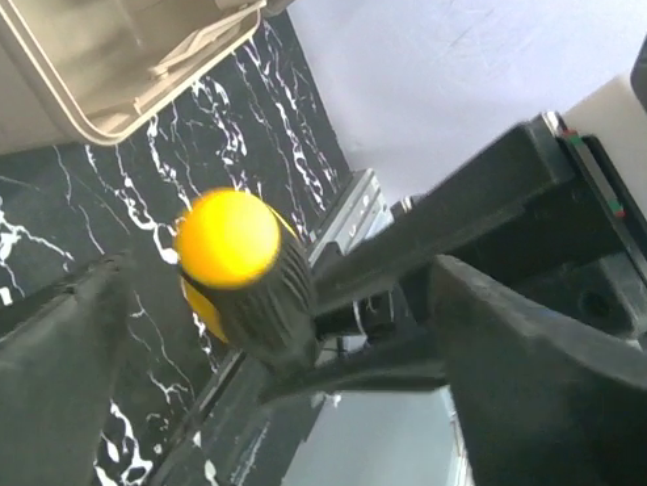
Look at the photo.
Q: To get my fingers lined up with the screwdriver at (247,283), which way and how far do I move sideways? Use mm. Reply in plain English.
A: Something like 6 mm left.
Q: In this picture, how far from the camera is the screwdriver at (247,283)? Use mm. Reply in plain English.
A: Close to 111 mm.
